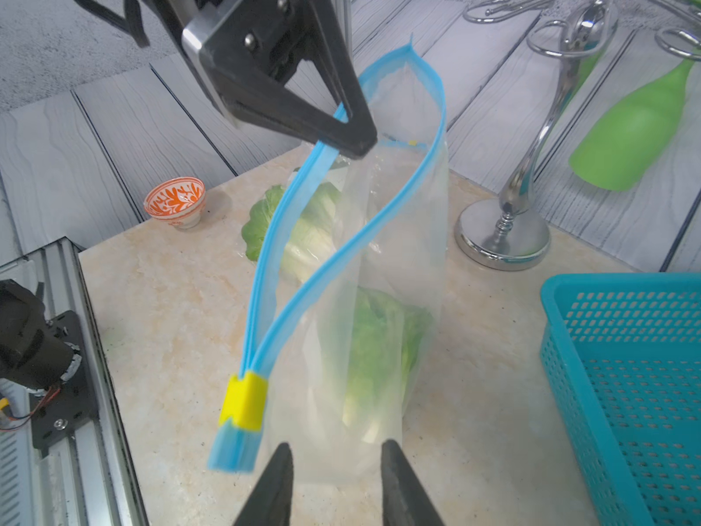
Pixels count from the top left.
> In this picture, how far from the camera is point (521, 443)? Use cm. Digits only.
31.9
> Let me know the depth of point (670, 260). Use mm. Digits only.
440
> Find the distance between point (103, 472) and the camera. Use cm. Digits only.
31.4
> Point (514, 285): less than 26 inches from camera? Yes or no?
yes
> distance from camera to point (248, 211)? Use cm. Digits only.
57.8
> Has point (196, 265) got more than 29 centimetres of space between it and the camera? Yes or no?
yes
